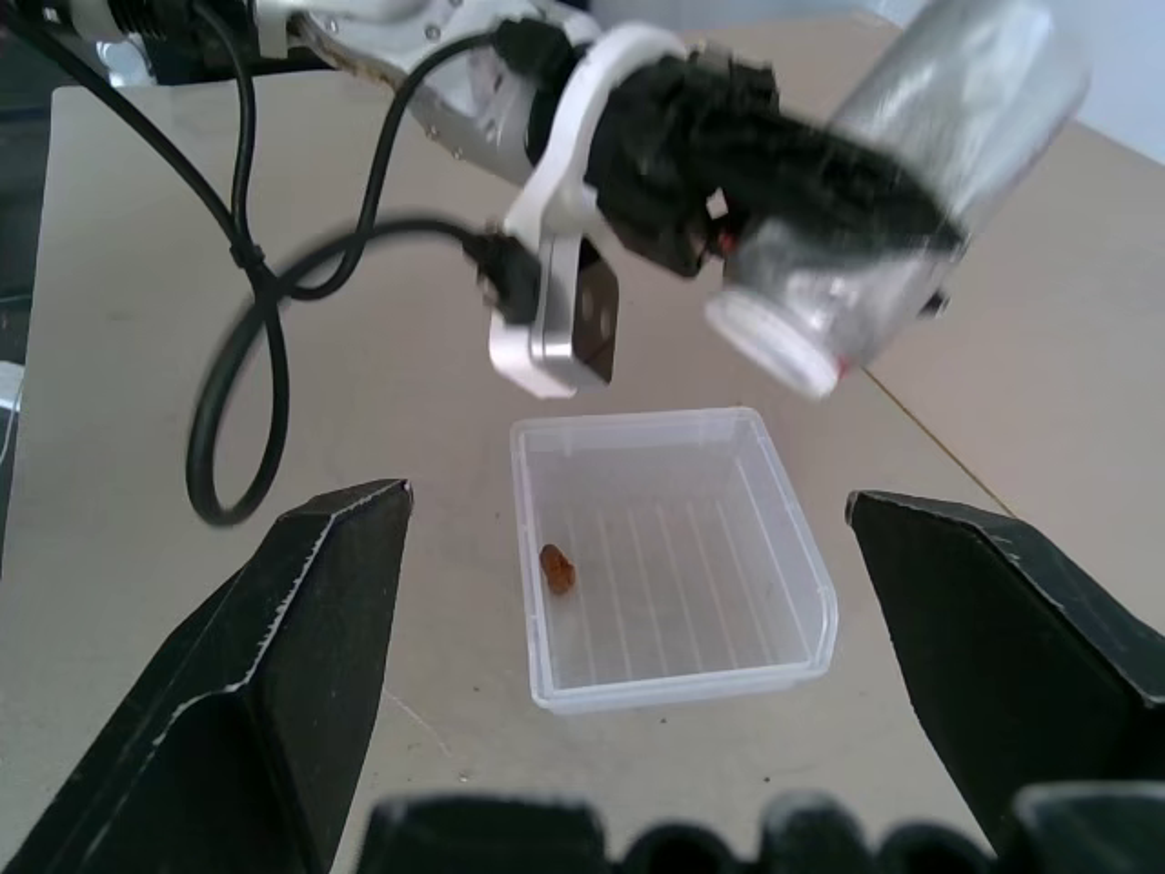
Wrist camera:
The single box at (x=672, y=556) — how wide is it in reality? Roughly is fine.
4 inches
